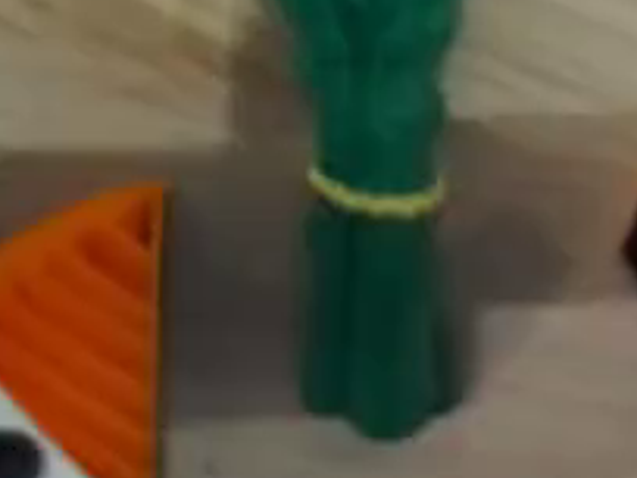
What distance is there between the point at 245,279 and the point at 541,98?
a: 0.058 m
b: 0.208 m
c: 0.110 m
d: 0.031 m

a

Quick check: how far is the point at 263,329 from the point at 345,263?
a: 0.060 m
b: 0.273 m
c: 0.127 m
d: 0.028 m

d

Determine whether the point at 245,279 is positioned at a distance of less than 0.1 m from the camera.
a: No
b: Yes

a

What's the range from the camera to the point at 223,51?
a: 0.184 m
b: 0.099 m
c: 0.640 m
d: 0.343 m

a

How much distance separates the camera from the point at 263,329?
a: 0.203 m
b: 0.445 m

a

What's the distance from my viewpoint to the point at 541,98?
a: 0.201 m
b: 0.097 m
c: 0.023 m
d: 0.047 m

a

